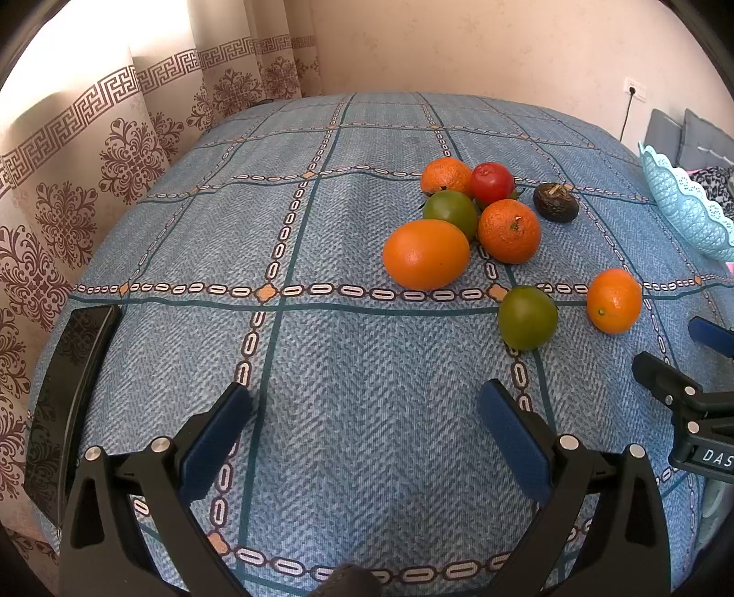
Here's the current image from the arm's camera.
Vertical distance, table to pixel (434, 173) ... 2.8 cm
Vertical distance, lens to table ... 11.3 cm
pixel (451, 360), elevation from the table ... 0.0 cm
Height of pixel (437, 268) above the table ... 1.8 cm
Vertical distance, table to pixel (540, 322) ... 2.0 cm
